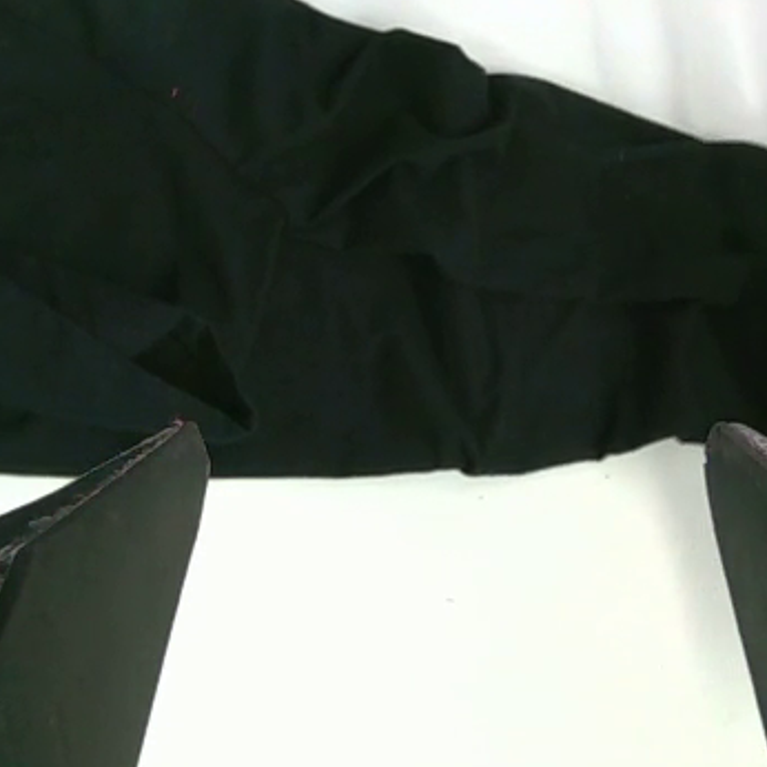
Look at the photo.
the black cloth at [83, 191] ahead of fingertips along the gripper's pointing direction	179 millimetres
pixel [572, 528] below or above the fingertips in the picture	below
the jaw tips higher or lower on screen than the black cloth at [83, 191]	lower
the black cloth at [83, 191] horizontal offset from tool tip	left: 146 millimetres
